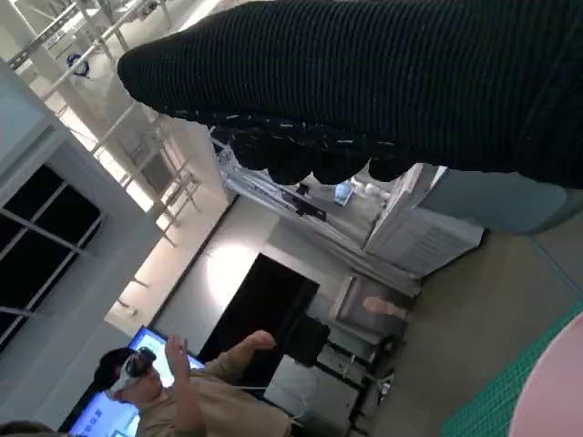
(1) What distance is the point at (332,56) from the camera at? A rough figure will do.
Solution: It's roughly 70 millimeters from the lens.
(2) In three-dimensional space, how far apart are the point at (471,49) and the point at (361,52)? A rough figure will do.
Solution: approx 19 millimeters
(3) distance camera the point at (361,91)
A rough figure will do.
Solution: About 70 millimeters.
